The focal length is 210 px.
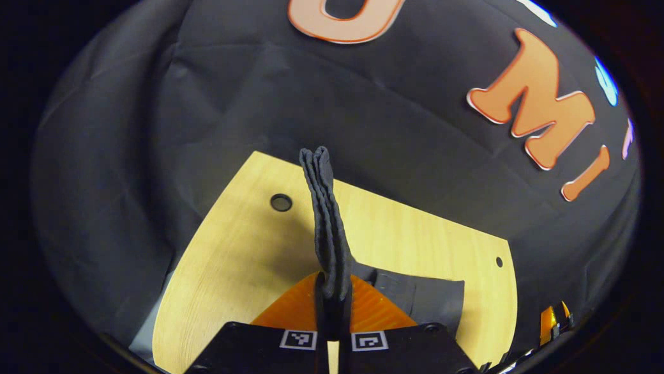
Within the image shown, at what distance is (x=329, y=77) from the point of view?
42.0cm

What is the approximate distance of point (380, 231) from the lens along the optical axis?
0.521 metres

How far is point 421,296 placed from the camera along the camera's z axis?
0.380 meters

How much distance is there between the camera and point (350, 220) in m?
0.513

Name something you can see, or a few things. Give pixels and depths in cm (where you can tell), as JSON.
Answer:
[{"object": "wooden table", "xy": [232, 261], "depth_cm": 34.3}, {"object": "dark jeans", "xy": [325, 210]}]

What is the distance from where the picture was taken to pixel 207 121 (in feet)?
1.775

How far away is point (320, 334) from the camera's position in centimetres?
6.3

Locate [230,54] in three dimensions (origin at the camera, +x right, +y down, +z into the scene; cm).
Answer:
(-27.0, -39.9, 38.4)

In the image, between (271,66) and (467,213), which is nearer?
(271,66)

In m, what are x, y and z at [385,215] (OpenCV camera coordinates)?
(0.152, 0.093, 0.564)

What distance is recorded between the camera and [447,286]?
416 mm

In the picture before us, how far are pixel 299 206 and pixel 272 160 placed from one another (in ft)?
0.649

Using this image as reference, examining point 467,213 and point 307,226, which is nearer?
point 307,226

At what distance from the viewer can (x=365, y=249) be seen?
466 mm

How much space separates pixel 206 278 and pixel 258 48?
0.609m

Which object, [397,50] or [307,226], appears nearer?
[397,50]

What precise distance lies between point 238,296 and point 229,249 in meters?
0.112

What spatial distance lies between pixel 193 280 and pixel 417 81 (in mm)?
635
